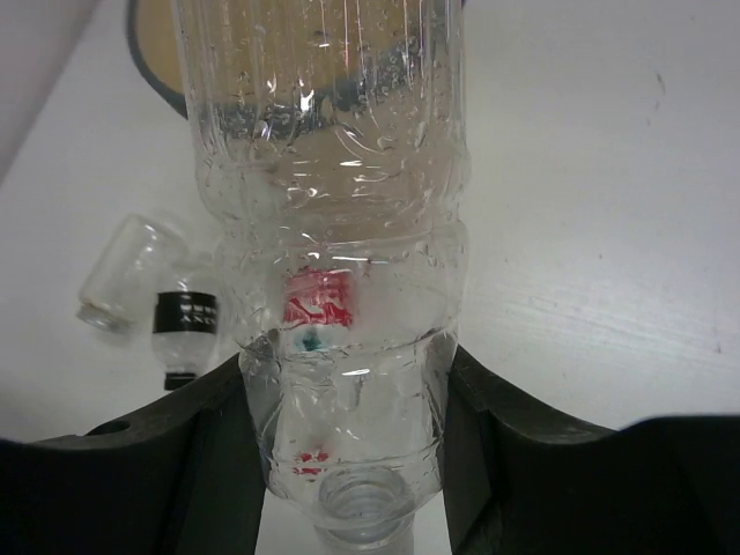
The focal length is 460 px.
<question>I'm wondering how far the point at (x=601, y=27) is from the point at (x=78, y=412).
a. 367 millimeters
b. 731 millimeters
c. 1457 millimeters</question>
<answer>b</answer>
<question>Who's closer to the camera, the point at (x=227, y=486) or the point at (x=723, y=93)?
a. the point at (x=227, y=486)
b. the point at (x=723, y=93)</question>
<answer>a</answer>
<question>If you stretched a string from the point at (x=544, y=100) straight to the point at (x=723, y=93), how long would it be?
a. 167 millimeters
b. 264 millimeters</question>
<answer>a</answer>
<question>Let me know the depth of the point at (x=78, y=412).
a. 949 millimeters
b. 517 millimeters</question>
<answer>b</answer>
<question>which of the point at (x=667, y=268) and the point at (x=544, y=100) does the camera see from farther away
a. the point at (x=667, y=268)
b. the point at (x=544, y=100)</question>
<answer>b</answer>
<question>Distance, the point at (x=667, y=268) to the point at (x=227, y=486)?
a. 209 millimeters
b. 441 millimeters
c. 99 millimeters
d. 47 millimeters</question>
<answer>b</answer>
